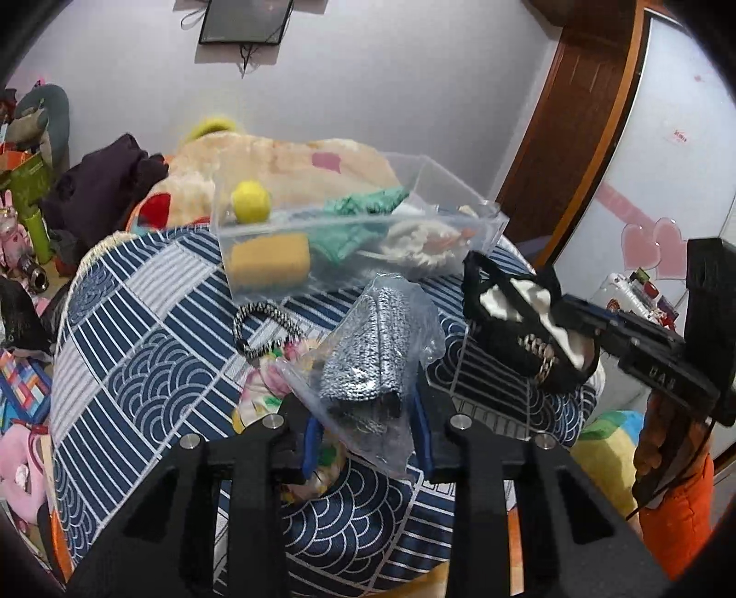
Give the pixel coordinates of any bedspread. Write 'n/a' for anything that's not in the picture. x=138, y=345
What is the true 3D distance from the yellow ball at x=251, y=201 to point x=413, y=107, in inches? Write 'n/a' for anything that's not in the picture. 64.1
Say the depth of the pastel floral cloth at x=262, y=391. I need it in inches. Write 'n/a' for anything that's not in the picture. 4.6
